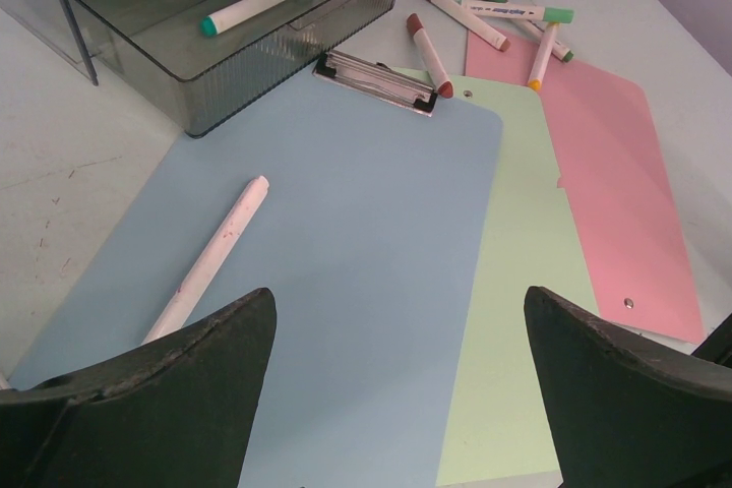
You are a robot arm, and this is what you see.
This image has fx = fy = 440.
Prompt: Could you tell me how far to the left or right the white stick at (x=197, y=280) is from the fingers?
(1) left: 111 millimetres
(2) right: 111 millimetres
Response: 1

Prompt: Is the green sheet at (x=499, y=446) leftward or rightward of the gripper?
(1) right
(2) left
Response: 1

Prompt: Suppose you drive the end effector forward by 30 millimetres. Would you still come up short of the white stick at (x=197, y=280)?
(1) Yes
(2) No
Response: 1

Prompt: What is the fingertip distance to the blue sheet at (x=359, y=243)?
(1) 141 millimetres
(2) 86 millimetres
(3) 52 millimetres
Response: 1

